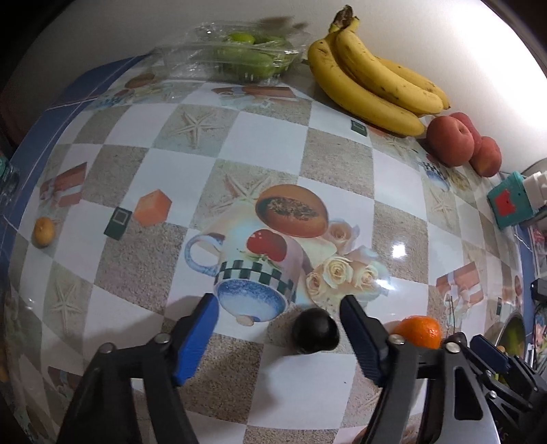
Relative to the camera, the orange at x=419, y=330 sits at a depth of 104 mm.
As the crow flies, the small dark fruit at x=314, y=330 to the orange at x=419, y=330 is 72 mm.
The direct distance between point x=311, y=223 and point x=342, y=401 works out to 134 mm.
Weighing point x=131, y=299 against point x=280, y=151 for camera distance, the nearer is point x=131, y=299.
The 3D distance between point x=131, y=299 and point x=122, y=182 comes to 97 mm.
